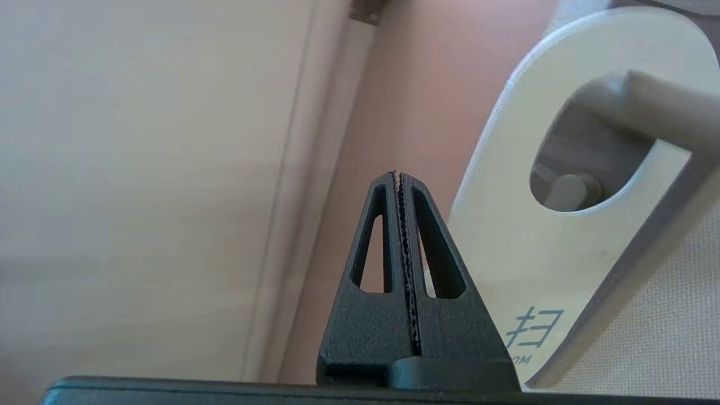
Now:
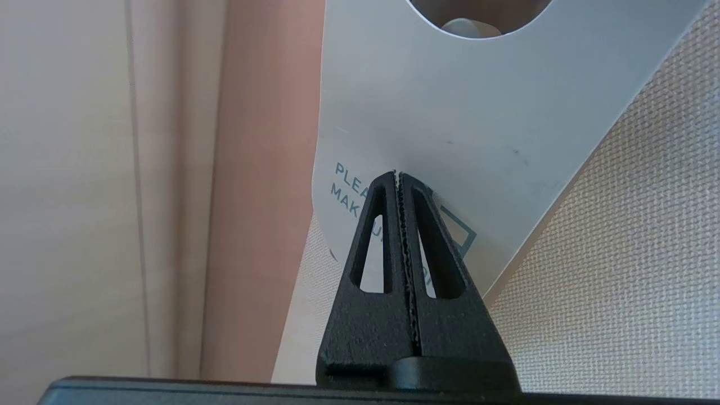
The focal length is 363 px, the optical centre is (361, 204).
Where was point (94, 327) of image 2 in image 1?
[217, 328]
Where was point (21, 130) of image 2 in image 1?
[214, 170]
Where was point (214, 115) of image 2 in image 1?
[338, 166]
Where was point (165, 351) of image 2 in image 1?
[260, 362]
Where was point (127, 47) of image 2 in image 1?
[293, 115]
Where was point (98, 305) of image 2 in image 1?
[224, 311]
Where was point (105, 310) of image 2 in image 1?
[228, 316]
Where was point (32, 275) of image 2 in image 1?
[191, 278]
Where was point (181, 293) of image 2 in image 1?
[283, 312]
